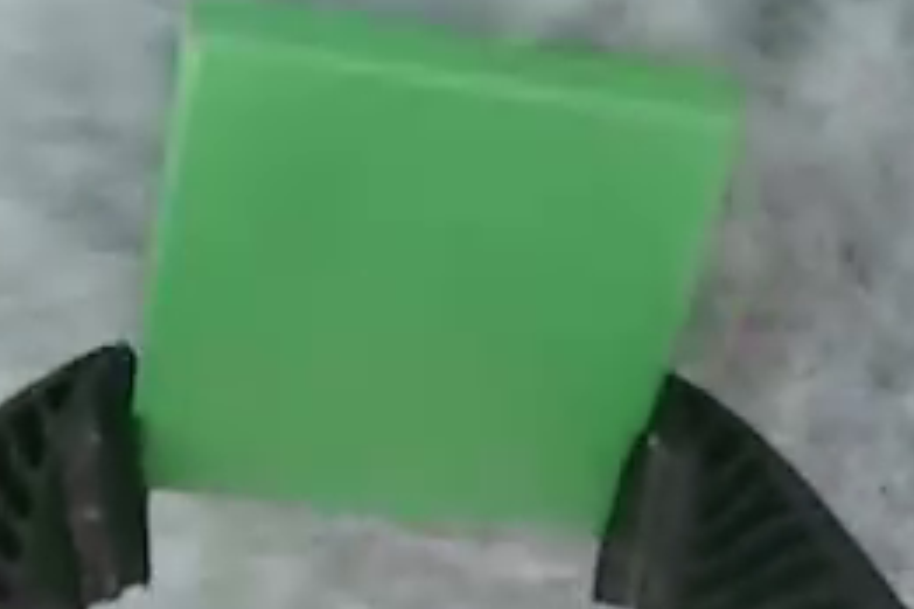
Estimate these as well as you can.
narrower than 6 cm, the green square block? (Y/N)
Y
